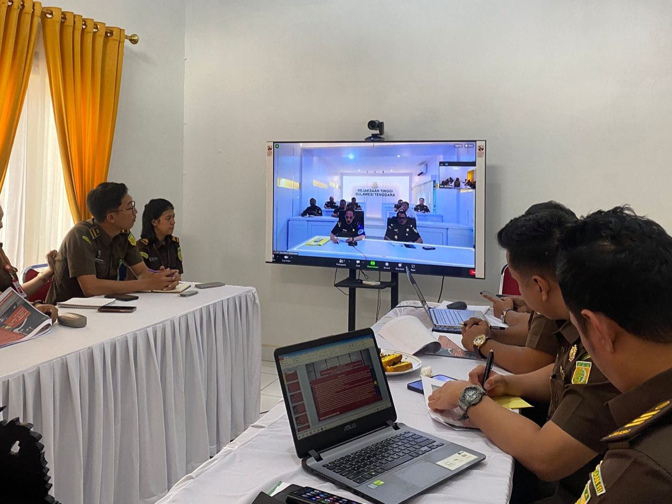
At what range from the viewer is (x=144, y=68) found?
4378 millimetres

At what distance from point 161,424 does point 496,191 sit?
270cm

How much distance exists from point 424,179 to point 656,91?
60.4 inches

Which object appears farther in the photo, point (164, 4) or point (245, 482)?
point (164, 4)

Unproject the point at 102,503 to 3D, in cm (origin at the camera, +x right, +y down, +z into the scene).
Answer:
(-88, 94, 206)

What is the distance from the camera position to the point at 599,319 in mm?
870

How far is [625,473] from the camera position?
74cm

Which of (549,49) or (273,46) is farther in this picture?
(273,46)

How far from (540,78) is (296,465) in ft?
11.2

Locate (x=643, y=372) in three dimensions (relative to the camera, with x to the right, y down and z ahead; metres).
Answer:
(0.46, 0.18, 0.85)

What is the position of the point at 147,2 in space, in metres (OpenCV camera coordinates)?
(-1.48, -1.96, 4.35)

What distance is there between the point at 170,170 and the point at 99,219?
1.60 metres

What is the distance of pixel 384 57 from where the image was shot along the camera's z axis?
4161 millimetres

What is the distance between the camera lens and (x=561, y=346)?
149 cm

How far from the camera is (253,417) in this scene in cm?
318

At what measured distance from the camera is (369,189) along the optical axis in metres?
4.03

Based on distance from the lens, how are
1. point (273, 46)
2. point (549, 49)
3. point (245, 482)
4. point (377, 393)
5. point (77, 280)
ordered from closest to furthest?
point (245, 482) → point (377, 393) → point (77, 280) → point (549, 49) → point (273, 46)

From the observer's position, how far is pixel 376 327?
2.31 metres

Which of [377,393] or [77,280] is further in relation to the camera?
[77,280]

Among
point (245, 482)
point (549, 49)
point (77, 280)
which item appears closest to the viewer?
point (245, 482)

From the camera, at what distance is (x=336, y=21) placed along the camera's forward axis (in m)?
4.28

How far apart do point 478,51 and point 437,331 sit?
2406 mm

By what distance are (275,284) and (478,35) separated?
2417 mm
